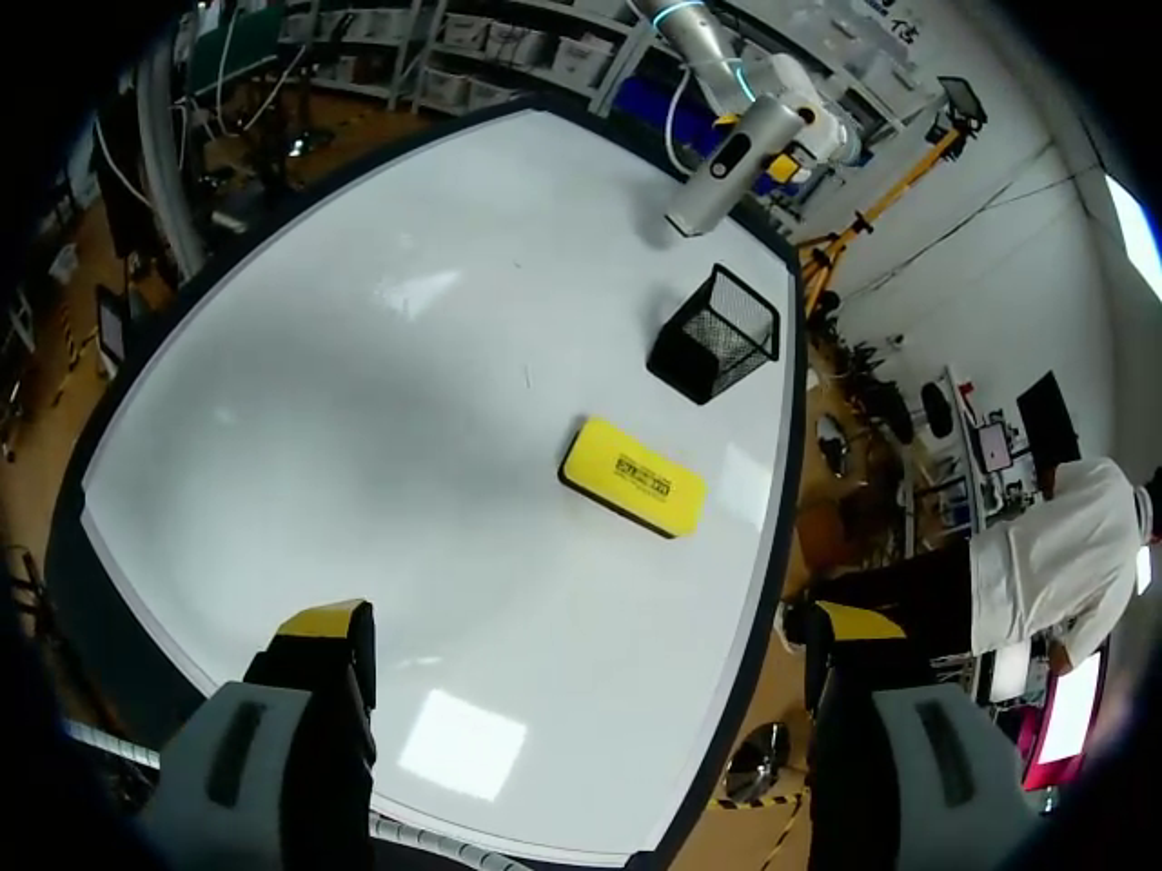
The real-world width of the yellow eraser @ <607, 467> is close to 5 cm.
